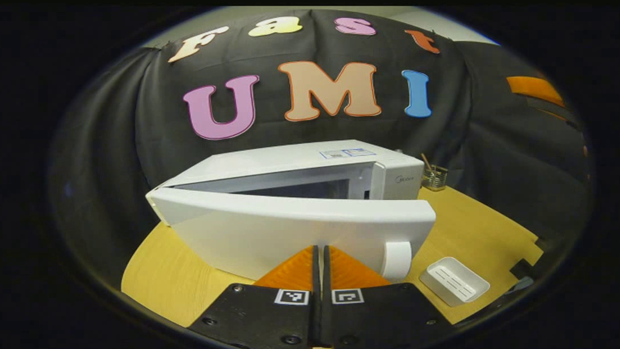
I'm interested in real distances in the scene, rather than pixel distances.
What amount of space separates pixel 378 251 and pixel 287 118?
0.563 meters

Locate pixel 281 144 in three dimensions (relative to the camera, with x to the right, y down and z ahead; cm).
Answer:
(-10.2, -12.0, 63.6)

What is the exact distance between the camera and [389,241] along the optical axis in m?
0.130

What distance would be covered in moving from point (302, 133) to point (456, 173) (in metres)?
0.769

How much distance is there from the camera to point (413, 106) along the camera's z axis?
57.6cm

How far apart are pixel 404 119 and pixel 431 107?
0.152 m

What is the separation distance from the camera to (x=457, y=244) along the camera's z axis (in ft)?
0.949

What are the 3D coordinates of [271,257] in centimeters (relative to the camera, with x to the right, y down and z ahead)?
(-4.2, 10.0, 17.3)

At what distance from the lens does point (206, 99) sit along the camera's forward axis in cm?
52.4

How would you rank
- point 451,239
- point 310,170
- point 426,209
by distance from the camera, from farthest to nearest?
point 451,239 > point 310,170 > point 426,209

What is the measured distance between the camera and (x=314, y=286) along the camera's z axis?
7.9 cm

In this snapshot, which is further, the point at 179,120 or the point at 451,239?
the point at 179,120

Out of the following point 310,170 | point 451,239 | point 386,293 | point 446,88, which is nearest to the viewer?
point 386,293

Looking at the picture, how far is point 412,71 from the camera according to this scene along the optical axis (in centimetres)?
52.1

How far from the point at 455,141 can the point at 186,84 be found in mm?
1174

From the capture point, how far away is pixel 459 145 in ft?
2.121

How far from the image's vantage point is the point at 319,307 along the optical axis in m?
0.063

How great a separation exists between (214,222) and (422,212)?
186mm

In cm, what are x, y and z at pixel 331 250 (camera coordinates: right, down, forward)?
(1.6, 6.8, 13.1)

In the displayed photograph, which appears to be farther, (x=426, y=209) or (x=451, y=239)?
(x=451, y=239)

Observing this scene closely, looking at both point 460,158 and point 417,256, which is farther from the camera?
point 460,158

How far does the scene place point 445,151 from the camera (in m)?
0.657

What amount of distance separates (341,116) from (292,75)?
24.2cm
